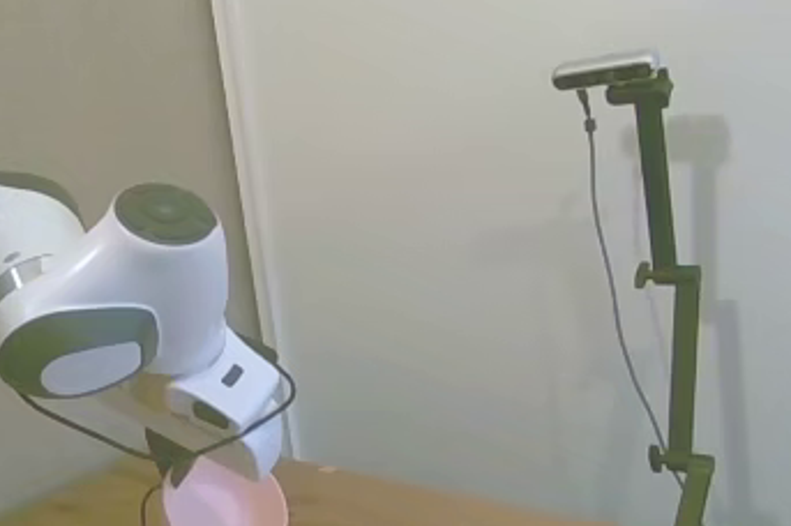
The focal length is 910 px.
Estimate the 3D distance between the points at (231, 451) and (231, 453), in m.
0.003
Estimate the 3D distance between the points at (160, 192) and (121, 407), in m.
0.24
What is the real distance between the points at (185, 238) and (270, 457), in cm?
23.5
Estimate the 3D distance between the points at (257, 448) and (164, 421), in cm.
9.6
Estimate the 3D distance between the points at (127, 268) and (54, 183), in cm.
13.0
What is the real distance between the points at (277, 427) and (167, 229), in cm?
22.0
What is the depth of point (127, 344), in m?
0.62
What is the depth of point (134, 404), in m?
0.78
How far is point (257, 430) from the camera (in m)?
0.73
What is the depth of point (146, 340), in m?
0.62
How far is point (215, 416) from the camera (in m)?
0.70
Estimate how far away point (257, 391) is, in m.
0.72
